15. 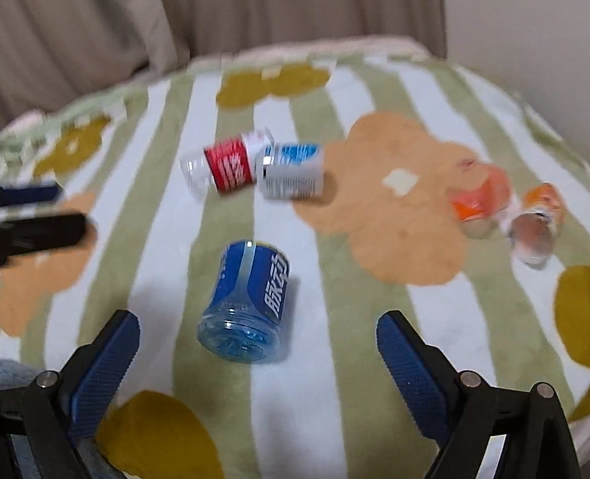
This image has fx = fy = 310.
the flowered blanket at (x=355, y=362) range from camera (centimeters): 22.6
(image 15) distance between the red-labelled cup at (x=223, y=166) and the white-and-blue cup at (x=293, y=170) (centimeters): 10.0
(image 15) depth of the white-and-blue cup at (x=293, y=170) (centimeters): 33.5
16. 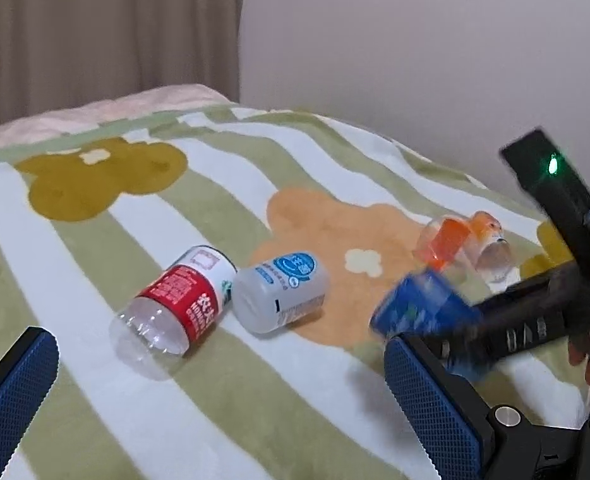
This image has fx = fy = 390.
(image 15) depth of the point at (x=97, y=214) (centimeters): 41.7
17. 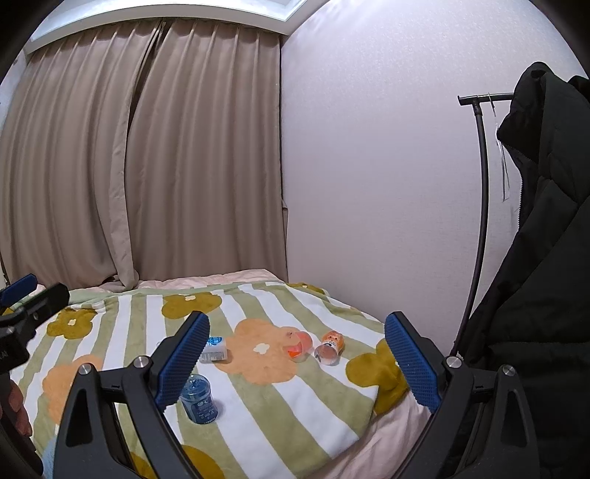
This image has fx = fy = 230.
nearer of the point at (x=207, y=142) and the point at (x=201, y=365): point at (x=201, y=365)
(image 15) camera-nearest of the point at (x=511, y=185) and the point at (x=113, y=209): point at (x=511, y=185)
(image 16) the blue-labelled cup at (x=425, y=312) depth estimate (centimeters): 24.9
